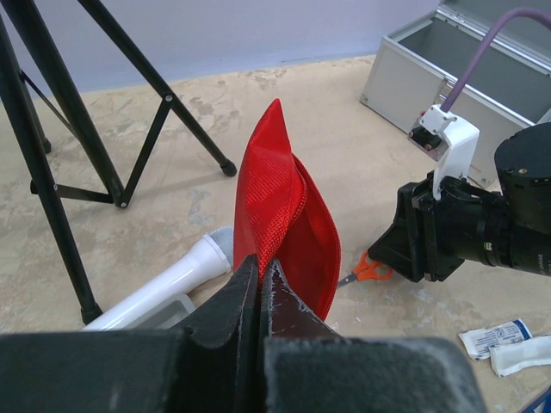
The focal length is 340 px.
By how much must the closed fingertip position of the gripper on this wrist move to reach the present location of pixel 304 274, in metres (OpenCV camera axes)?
(0.022, 0.013, 0.045)

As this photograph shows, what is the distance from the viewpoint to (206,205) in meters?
0.435

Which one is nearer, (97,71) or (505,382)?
(505,382)

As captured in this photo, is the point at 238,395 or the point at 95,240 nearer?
the point at 238,395

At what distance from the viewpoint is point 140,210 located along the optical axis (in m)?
0.420

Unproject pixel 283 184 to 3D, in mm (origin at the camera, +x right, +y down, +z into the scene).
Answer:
(1, -12, 168)

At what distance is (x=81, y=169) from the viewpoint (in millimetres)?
445

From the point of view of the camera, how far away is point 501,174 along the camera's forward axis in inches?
8.65

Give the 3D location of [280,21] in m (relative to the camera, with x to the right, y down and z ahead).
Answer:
(-0.001, -0.331, 0.588)

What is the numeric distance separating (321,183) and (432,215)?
20.2 cm

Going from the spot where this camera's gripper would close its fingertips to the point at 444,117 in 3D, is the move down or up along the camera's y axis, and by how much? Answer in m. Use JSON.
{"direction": "up", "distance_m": 0.102}

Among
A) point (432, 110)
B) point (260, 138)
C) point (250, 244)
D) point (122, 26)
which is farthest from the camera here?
point (122, 26)

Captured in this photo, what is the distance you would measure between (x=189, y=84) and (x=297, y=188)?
469mm

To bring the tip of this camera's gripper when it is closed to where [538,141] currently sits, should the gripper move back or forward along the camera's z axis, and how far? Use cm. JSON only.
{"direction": "forward", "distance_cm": 6.4}

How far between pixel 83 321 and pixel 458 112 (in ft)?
1.736

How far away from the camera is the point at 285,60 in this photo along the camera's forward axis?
2.119ft

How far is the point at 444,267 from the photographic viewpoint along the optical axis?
12.48 inches

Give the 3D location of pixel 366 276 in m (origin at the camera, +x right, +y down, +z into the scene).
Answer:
(0.102, 0.081, 0.402)

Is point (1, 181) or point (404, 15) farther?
point (404, 15)

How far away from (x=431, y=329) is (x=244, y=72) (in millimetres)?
499

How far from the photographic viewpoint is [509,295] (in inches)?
16.16

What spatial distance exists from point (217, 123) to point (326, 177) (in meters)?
0.190

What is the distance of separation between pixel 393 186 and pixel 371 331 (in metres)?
0.216

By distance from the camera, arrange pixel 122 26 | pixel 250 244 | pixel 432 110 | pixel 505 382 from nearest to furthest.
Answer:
pixel 250 244
pixel 432 110
pixel 505 382
pixel 122 26

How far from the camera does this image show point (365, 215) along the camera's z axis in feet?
1.489

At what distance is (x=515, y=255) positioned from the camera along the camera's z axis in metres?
0.260

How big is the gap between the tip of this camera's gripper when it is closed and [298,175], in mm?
54
